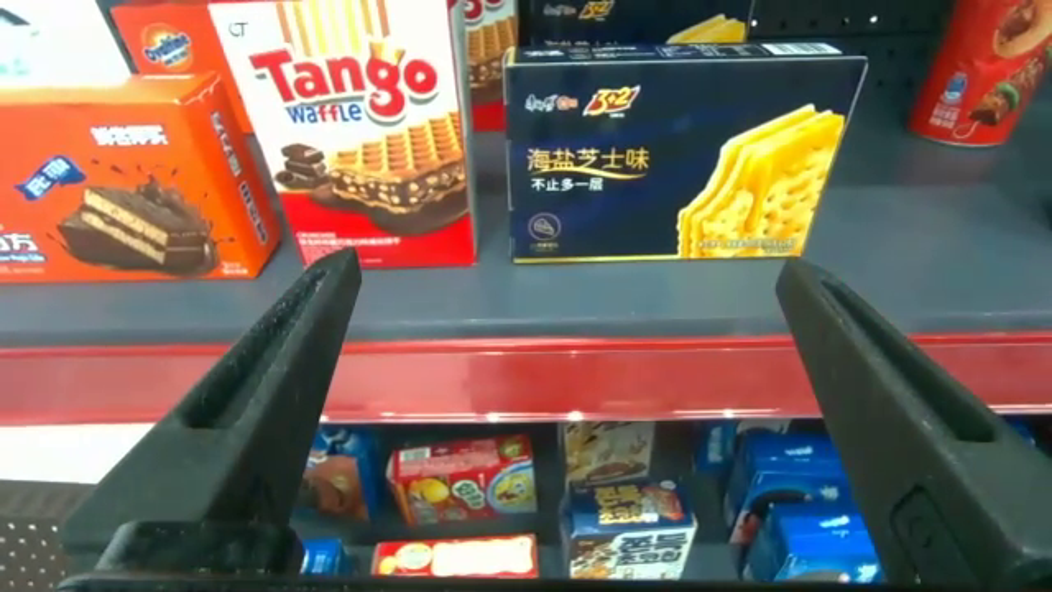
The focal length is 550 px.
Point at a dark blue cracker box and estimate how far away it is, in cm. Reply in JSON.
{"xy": [674, 138], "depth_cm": 25.6}
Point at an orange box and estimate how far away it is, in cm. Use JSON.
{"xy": [137, 204], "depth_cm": 27.5}
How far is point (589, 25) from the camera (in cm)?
40.7
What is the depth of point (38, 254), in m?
0.30
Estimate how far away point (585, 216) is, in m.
0.28
